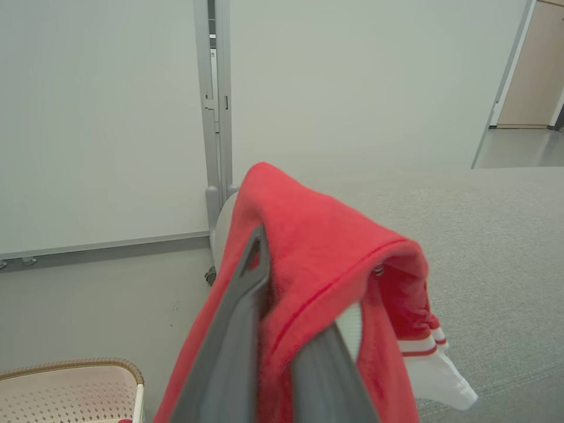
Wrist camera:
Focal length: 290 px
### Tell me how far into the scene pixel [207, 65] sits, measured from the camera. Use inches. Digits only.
29.1

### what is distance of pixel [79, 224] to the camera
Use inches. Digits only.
32.0

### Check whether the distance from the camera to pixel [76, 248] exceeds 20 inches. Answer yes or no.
yes

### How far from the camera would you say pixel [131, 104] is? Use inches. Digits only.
28.4

